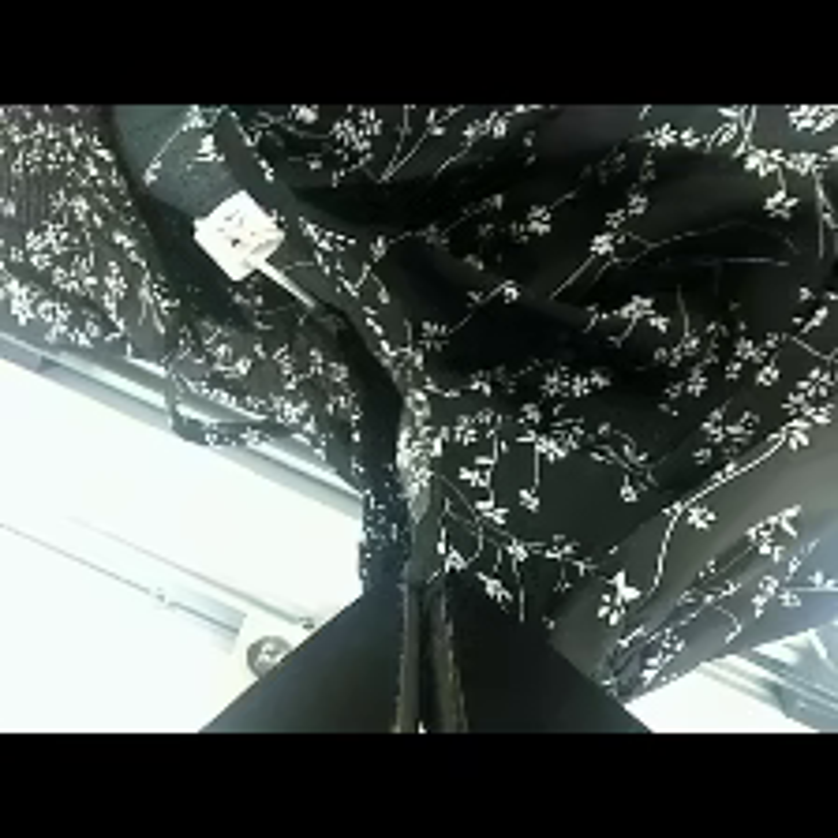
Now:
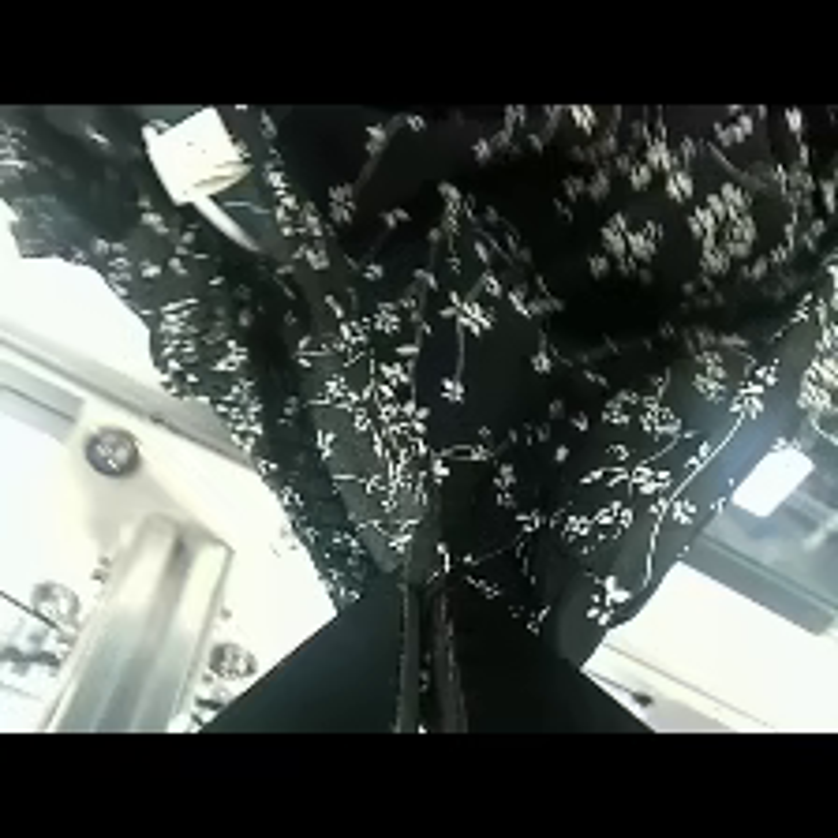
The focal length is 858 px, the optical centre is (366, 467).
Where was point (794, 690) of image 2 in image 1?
out of view
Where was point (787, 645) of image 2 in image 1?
out of view
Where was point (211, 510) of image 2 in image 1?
hidden
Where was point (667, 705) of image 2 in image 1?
out of view
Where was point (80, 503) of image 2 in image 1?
hidden
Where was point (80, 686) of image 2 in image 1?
out of view
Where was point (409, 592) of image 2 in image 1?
on the gripper
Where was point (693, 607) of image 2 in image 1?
out of view
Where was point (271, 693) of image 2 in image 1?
on the gripper
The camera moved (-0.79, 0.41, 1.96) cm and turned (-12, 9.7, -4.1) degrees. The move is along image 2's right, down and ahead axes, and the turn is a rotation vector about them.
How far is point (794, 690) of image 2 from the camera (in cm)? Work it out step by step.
In image 1: out of view, so can't triangulate
Depth by eye ≈ 38.7 cm
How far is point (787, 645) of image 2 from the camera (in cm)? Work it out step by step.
In image 1: out of view, so can't triangulate
Depth by eye ≈ 37.3 cm
